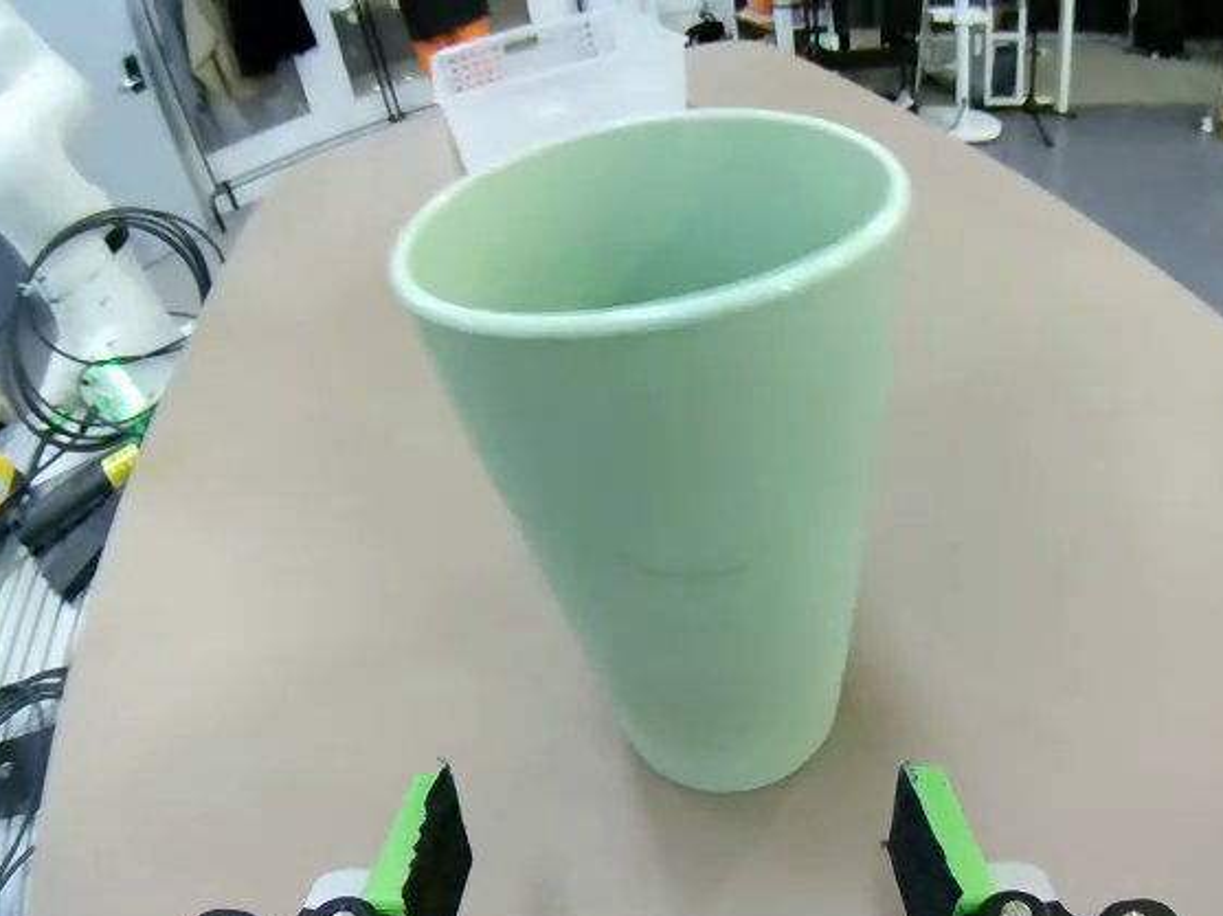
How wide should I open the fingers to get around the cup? The cup measures 7.2 centimeters across.
